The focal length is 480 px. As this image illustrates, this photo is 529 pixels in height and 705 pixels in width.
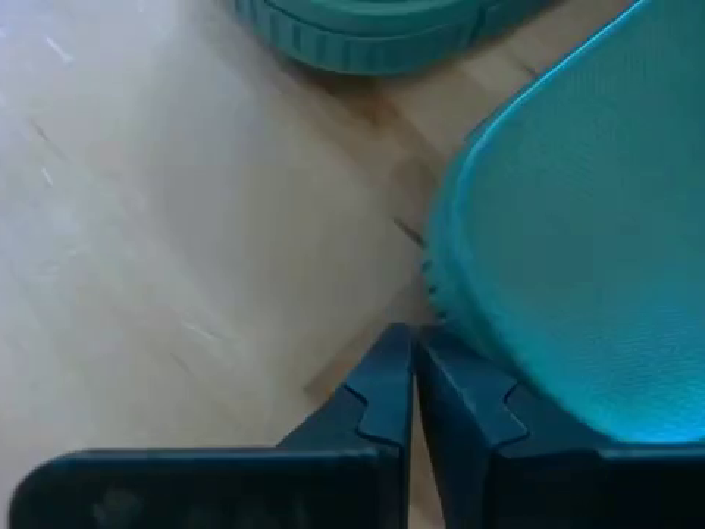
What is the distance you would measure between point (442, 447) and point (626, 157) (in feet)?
0.230

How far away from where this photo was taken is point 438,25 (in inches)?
4.06

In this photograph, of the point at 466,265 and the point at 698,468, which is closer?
the point at 698,468

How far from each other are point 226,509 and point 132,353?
76mm

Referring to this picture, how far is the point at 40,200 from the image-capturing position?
4.35 inches

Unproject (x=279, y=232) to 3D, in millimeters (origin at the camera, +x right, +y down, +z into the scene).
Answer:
(-16, -7, 107)

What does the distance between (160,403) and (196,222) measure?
0.128 feet

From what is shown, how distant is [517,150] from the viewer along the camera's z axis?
95 mm

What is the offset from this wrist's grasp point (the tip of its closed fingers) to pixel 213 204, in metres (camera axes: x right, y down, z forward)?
(-0.048, -0.032, 0.001)

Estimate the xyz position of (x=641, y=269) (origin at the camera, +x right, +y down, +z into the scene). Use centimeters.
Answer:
(5.9, 0.1, 9.4)

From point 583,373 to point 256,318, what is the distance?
0.066 meters

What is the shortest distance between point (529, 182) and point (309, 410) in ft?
0.212

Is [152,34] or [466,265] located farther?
[152,34]

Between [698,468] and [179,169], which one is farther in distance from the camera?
[179,169]

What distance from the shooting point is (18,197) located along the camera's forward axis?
111mm

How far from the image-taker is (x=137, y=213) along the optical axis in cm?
10.9

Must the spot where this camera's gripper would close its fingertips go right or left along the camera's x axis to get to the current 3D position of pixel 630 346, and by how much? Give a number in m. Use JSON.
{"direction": "right", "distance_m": 0.038}

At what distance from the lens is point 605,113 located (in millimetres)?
97

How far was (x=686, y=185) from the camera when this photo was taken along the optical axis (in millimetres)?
97

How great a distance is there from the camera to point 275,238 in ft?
0.350

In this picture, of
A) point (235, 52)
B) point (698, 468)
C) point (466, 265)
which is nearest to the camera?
point (698, 468)

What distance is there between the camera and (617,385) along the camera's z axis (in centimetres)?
8.6

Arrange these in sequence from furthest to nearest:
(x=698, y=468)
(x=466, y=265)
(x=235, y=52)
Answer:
(x=235, y=52) > (x=466, y=265) > (x=698, y=468)

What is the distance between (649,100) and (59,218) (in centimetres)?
13.2

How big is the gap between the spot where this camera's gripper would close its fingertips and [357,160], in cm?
4.5

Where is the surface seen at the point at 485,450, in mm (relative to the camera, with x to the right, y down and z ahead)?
(18, 25, 63)
